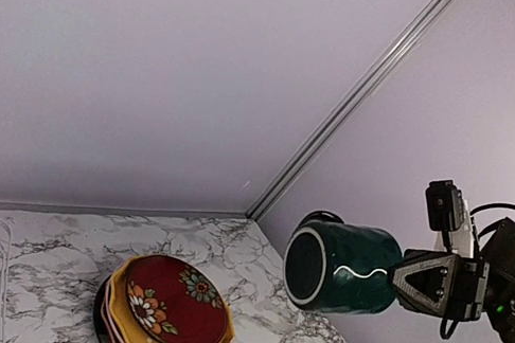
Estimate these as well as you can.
width of the dark teal mug in scene: 0.09 m
farther from lens, the dark red floral plate at pixel (177, 304) or the dark teal mug: The dark red floral plate
